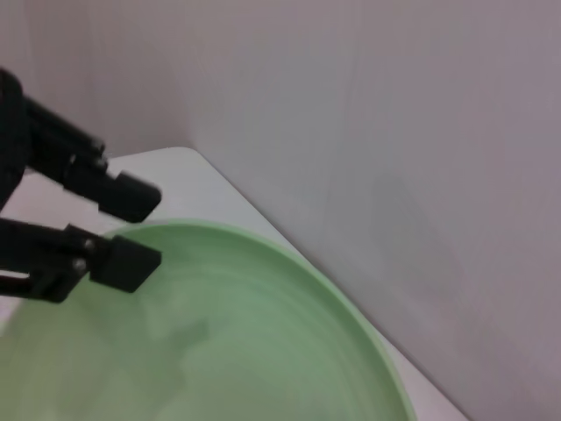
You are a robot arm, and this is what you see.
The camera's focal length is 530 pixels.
1. please estimate depth for the spot at (383, 267)
Answer in m.
0.470 m
2. The spot at (529, 311) is how far from the camera in m?
0.364 m
3. Can you tell how far the spot at (401, 283) is from the camera in m?
0.457 m
4. Determine whether the spot at (490, 120) or the spot at (206, 131) is closer to the camera.
the spot at (490, 120)
